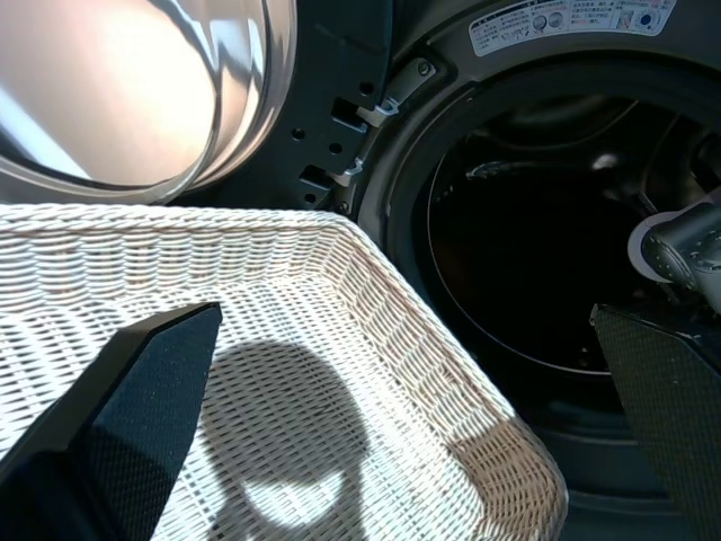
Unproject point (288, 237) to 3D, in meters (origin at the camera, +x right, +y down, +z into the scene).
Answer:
(-0.062, -0.034, 0.400)

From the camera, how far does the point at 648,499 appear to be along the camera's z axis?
403 millimetres

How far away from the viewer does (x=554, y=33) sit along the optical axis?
298 millimetres

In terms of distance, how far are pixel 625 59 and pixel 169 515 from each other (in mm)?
392

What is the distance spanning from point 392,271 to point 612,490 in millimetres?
299

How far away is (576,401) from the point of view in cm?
43.7

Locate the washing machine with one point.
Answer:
[541,225]

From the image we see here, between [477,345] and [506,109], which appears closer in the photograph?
[506,109]

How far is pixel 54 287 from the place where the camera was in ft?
0.881

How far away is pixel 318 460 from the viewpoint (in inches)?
12.43

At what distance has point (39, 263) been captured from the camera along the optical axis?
0.253 metres

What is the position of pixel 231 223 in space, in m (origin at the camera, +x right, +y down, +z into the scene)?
(-0.097, -0.039, 0.340)

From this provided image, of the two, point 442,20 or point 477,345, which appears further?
point 477,345

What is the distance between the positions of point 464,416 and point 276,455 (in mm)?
181

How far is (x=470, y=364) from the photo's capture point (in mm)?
404

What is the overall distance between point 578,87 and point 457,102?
0.290 ft

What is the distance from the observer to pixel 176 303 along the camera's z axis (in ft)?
1.085

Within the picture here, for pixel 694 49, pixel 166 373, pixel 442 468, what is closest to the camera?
pixel 166 373
